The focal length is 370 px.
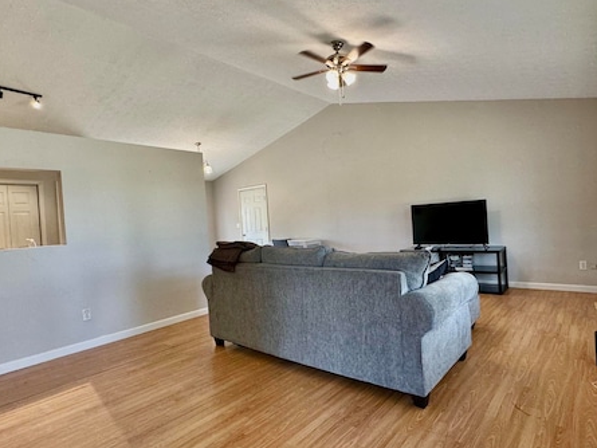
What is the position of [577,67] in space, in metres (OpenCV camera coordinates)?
(2.47, -1.38, 3.16)

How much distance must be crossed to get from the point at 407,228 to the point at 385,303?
4.00m

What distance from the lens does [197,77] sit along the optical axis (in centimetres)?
429

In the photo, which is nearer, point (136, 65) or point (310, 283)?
point (310, 283)

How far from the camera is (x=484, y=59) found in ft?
10.1

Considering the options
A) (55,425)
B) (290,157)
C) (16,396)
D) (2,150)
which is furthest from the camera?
(290,157)

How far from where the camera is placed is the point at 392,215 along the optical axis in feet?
20.4

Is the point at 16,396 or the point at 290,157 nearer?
the point at 16,396

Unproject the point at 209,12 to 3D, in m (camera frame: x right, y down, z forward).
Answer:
(-0.64, -1.54, 2.68)

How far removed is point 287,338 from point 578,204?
430cm

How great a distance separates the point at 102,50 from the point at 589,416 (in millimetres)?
4648

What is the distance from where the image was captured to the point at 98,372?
10.4 feet

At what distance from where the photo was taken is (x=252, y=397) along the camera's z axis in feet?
8.25

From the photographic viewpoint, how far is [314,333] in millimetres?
2742

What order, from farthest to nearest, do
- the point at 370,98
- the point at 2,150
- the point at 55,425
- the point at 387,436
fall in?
the point at 370,98 → the point at 2,150 → the point at 55,425 → the point at 387,436

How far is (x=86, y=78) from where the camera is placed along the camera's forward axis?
12.2 ft

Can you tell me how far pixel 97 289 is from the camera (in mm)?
3984

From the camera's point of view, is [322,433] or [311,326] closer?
[322,433]

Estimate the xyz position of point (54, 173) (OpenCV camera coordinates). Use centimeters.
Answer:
(-259, -53, 397)

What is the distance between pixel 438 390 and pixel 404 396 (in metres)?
0.23

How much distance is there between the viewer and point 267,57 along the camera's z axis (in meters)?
3.58

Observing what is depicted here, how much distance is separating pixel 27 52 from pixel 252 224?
207 inches

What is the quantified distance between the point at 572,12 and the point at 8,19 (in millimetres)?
3984
